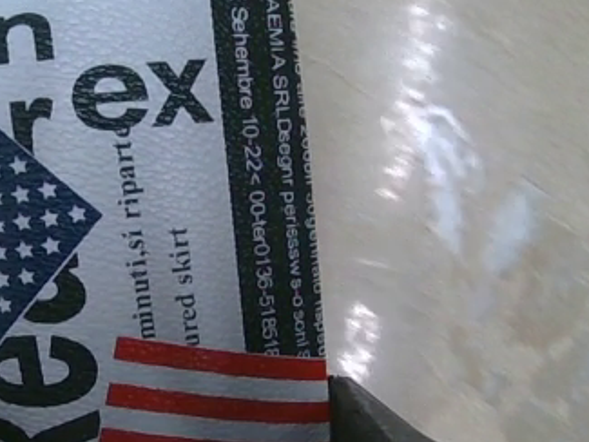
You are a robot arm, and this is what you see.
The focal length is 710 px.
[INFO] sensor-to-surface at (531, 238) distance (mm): 164
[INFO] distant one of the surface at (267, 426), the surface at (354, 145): surface at (354, 145)
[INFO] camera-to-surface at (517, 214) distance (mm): 163
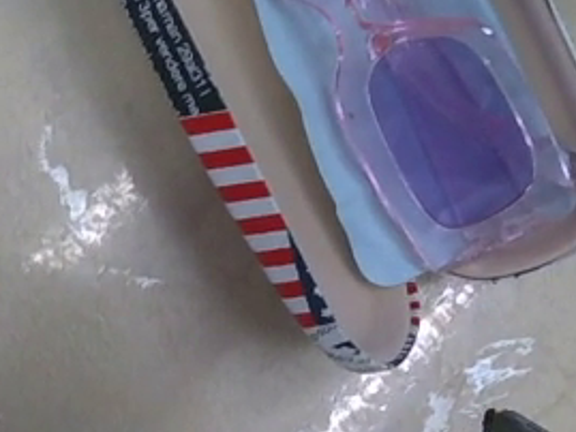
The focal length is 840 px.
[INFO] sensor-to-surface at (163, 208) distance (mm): 224
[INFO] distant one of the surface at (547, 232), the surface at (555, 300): surface at (555, 300)
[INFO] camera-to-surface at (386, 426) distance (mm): 236
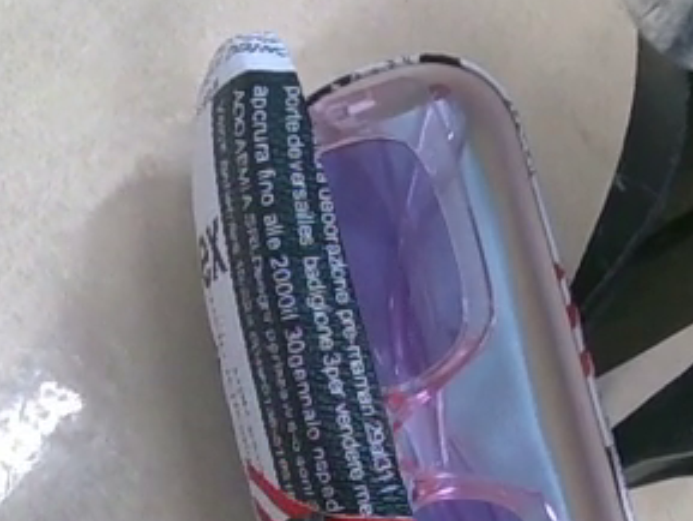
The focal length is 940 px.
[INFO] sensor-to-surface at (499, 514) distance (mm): 179
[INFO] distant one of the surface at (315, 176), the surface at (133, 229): surface at (133, 229)
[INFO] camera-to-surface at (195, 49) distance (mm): 228
